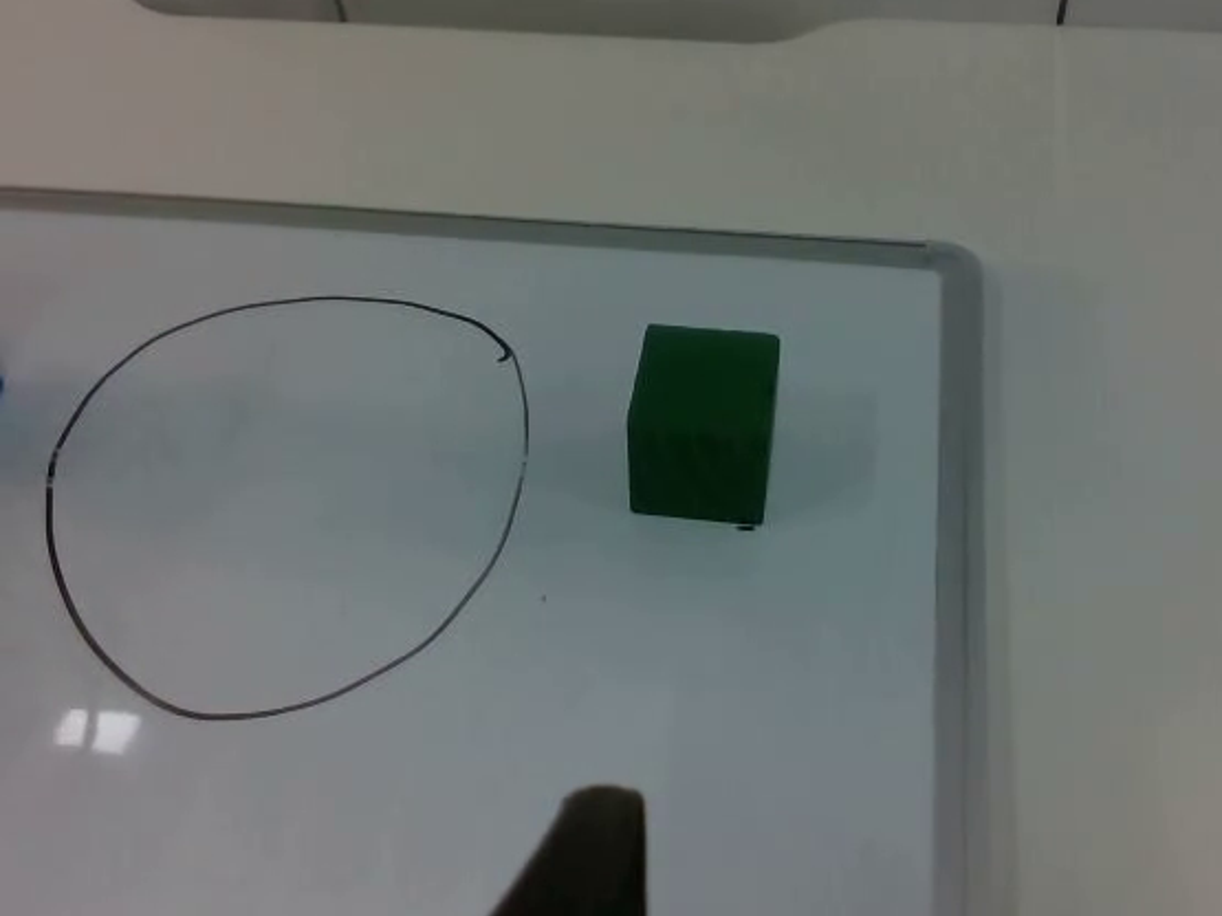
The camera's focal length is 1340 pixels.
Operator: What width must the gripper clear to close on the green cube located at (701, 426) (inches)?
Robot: 2.0 inches
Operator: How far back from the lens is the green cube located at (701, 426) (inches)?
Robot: 17.7 inches
